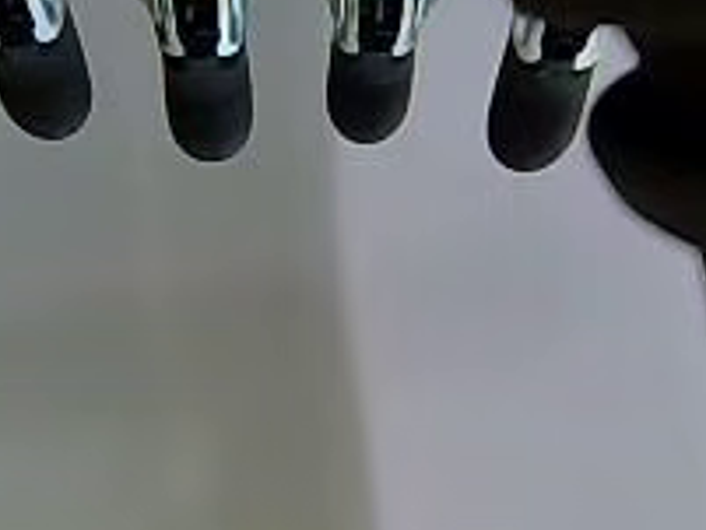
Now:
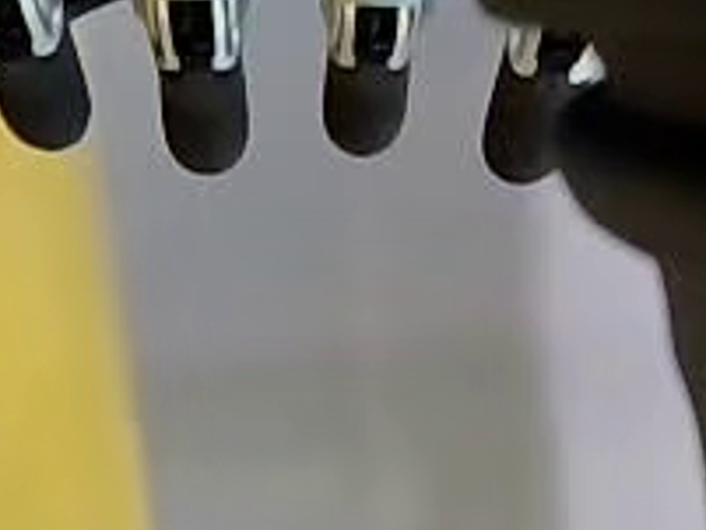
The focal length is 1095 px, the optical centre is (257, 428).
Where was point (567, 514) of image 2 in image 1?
[380, 473]
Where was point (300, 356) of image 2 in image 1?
[99, 304]
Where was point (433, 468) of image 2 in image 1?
[243, 426]
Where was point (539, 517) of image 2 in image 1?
[352, 477]
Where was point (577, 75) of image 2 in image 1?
on the gripper
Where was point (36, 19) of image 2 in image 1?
on the gripper
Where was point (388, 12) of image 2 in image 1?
on the gripper
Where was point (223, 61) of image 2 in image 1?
on the gripper
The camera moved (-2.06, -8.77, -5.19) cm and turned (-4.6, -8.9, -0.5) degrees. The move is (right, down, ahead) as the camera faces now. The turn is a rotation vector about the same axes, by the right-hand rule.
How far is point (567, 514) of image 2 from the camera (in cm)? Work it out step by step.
Match in image 1: (380, 473)
Lens distortion: small
Corrected for the turn = (380, 473) rotated by (4.6, 8.9, 0.5) degrees = (557, 387)
Disparity in y = 387 - 514 = -127 px
Pixels from centre = 387 - 428 = -41 px
Depth = (focal length * move down - pixels from centre * move ahead) / disparity = (1095 * (-8.77) - (-41) * (-5.19)) / (-127) = (-9603.15 - 212.79) / (-127) = -9815.94 / (-127) = 77.3 cm
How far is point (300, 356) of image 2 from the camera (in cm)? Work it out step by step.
Match in image 1: (99, 304)
Lens distortion: small
Corrected for the turn = (99, 304) rotated by (4.6, 8.9, 0.5) degrees = (271, 215)
Disparity in y = 215 - 356 = -141 px
Pixels from centre = 215 - 428 = -213 px
Depth = (focal length * move down - pixels from centre * move ahead) / disparity = (1095 * (-8.77) - (-213) * (-5.19)) / (-141) = (-9603.15 - 1105.47) / (-141) = -10708.62 / (-141) = 75.9 cm
